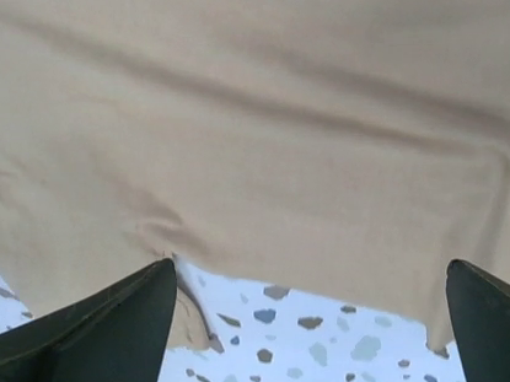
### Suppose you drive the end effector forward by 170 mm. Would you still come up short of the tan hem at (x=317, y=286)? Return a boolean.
false

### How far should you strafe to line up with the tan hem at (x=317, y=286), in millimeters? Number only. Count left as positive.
-3

